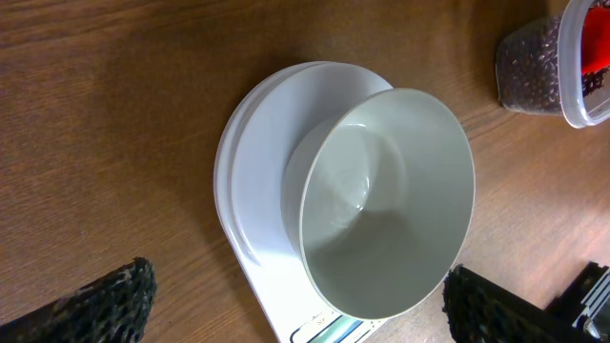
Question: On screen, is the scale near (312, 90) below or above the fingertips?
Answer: Above.

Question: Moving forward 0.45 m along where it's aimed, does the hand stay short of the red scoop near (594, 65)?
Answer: No.

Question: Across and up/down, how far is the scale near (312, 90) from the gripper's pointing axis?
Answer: 0.5 cm to the right and 3.6 cm up.

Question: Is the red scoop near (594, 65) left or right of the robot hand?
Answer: Right.

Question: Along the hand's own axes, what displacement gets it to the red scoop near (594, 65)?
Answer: 28.9 cm to the right, 3.3 cm up and 25.2 cm forward.

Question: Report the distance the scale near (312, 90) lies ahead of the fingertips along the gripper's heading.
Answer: Roughly 11.0 cm.

